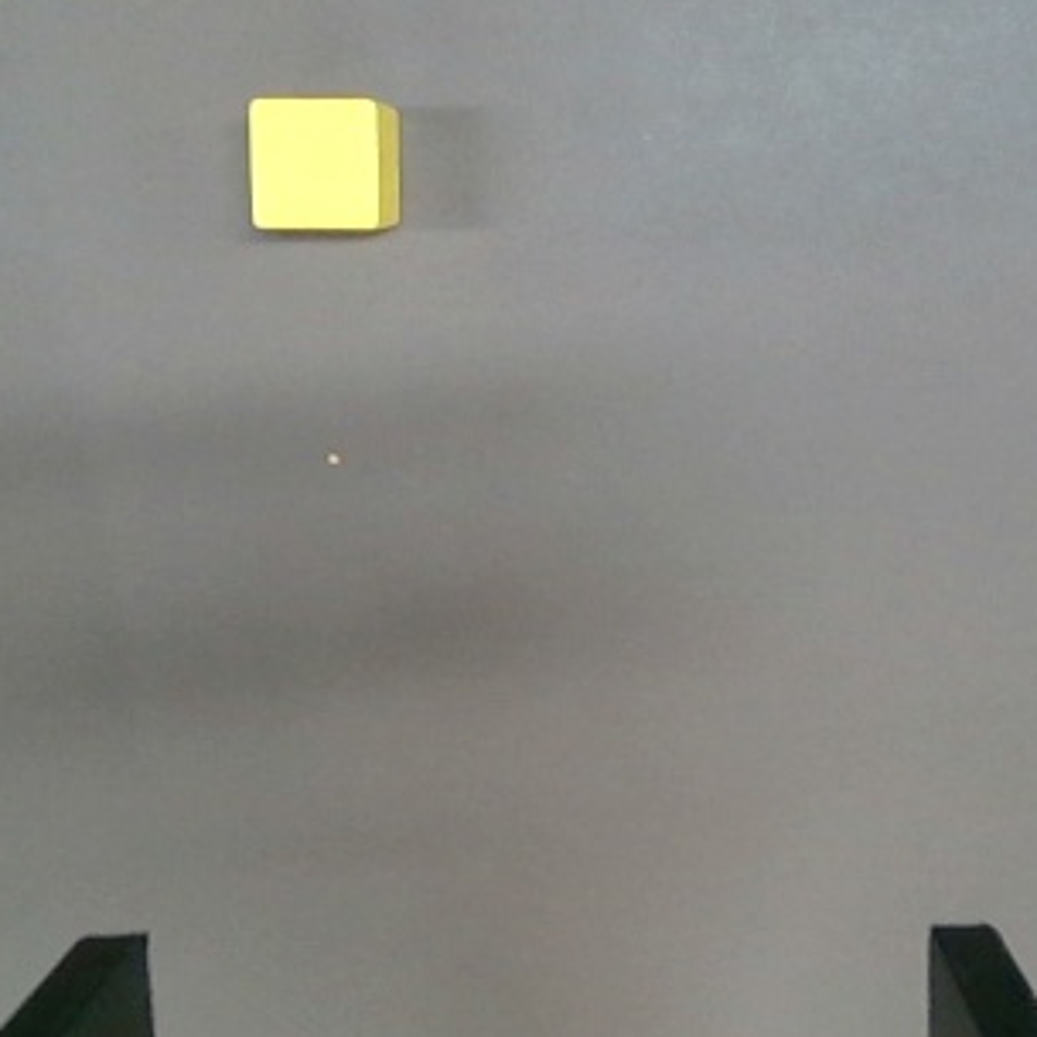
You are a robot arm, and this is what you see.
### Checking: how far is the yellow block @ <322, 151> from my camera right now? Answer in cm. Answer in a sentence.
The yellow block @ <322, 151> appears at a camera distance of 50.4 cm.

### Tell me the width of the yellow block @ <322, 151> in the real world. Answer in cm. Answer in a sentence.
The span of the yellow block @ <322, 151> from edge to edge is 5.6 cm.

